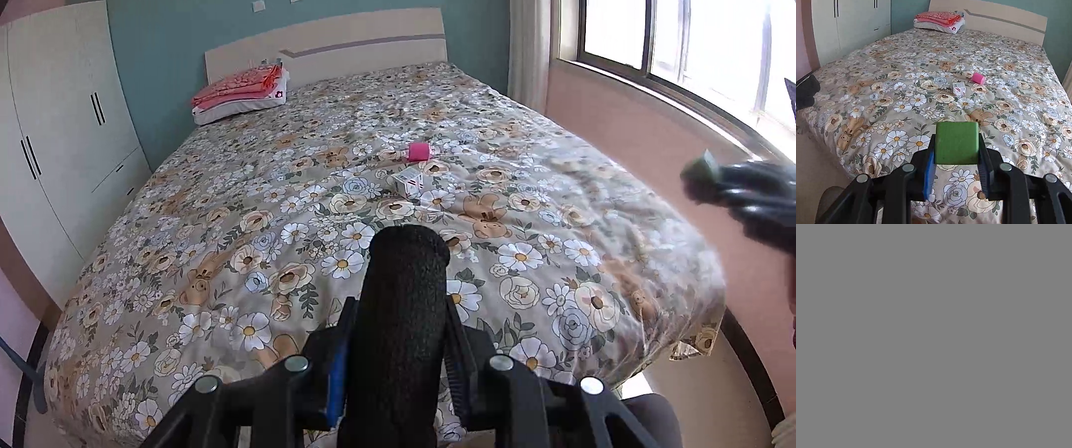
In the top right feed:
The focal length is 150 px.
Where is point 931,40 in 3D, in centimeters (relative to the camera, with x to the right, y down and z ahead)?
(-4.3, -73.4, 145.4)

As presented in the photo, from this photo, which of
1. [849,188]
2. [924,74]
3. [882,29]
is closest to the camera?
[849,188]

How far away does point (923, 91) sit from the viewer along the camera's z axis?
70.9cm

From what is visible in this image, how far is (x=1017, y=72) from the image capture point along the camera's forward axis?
0.940m

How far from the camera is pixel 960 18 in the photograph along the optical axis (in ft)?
5.799

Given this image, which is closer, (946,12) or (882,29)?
(946,12)

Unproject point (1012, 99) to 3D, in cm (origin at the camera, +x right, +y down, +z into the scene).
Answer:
(38.7, -5.8, 68.8)

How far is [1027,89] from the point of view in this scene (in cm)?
76.1

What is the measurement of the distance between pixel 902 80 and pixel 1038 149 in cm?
70.4

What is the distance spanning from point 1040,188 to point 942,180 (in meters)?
0.355

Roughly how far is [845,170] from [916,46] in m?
1.188

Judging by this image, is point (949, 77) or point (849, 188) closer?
point (849, 188)

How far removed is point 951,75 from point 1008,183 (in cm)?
82.4

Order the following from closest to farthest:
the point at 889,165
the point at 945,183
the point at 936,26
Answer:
the point at 945,183
the point at 889,165
the point at 936,26

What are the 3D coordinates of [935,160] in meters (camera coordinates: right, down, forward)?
(0.000, 0.033, 0.101)

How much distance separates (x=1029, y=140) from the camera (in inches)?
19.05

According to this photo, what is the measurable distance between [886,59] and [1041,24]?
196.5cm

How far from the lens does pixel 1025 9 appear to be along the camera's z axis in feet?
4.735

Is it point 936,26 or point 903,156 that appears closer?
point 903,156

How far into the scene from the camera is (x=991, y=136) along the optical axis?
50.0 centimetres

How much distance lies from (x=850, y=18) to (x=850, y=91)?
1874 mm

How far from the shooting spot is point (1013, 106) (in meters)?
0.633

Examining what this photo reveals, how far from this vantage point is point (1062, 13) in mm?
1164
